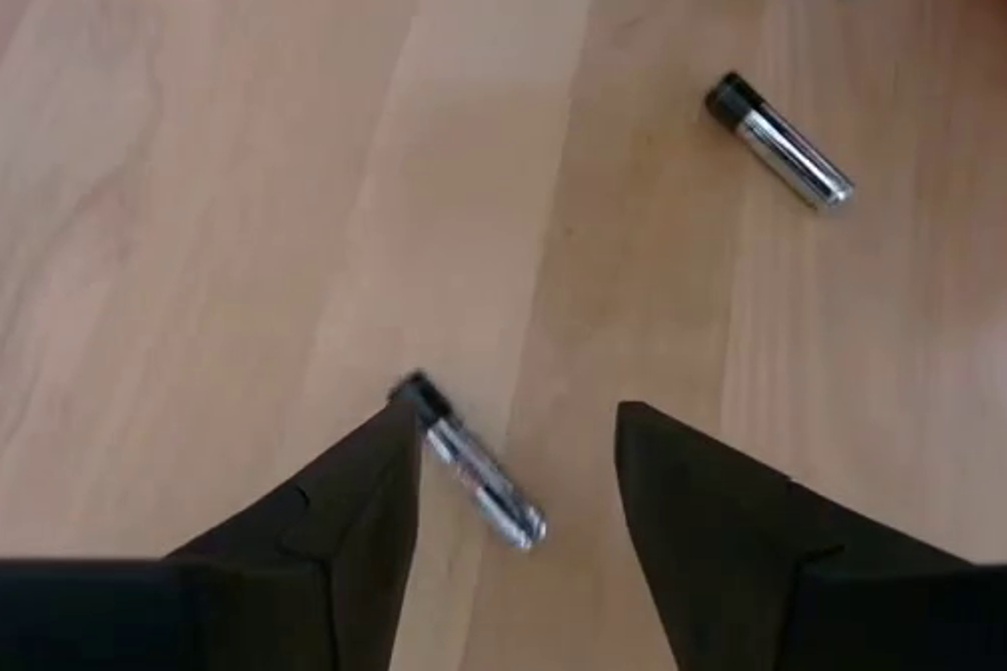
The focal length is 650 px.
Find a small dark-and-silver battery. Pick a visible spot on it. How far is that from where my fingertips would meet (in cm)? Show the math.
Where the fingertips would meet: pixel (530, 431), depth ≈ 11.0 cm
Small dark-and-silver battery: pixel (738, 108), depth ≈ 16.4 cm
Forward = object depth - fingertip depth = 16.4 - 11.0 = 5.4 cm
Right of the fingertips ≈ 5.8 cm
Down from the fingertips ≈ -7.3 cm
Straight-line distance = √(forward² + right² + down²) = √(5.4² + 5.8² + (-7.3)²) = 10.8 cm
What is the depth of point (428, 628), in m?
0.130
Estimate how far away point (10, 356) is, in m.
0.138
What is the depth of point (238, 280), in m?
0.146
